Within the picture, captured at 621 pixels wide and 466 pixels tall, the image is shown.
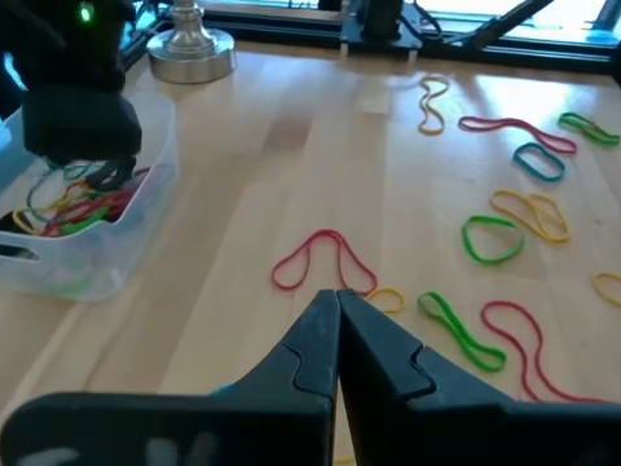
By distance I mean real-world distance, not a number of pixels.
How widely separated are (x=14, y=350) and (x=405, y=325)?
287 millimetres

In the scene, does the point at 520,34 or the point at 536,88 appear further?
the point at 520,34

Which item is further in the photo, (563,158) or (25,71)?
(563,158)

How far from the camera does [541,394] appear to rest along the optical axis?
0.291 m

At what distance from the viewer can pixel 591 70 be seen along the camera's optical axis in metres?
0.662

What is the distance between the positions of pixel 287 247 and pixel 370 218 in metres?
0.088

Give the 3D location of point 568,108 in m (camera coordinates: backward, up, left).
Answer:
(-0.579, 0.167, -0.344)

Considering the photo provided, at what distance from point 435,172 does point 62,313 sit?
38.2 cm

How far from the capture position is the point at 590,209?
435 millimetres

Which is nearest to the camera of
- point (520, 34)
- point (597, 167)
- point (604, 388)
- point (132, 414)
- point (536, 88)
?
point (132, 414)

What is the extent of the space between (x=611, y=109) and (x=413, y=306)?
1.520ft

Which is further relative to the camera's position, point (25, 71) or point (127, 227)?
point (127, 227)

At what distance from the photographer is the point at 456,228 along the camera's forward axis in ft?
1.318

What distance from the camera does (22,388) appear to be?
0.266 meters

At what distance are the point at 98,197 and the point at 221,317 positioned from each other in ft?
0.575

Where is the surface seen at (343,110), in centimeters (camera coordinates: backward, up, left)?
(-54.6, 15.8, -4.2)

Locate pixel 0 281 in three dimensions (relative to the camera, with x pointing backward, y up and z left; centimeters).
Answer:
(-31.1, -3.8, 24.4)

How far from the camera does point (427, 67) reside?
64.8cm

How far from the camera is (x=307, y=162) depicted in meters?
0.463

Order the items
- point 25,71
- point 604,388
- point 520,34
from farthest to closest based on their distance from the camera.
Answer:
point 520,34, point 604,388, point 25,71

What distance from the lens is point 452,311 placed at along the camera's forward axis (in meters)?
0.331

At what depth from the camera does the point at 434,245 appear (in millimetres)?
385

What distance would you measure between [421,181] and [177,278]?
267 mm
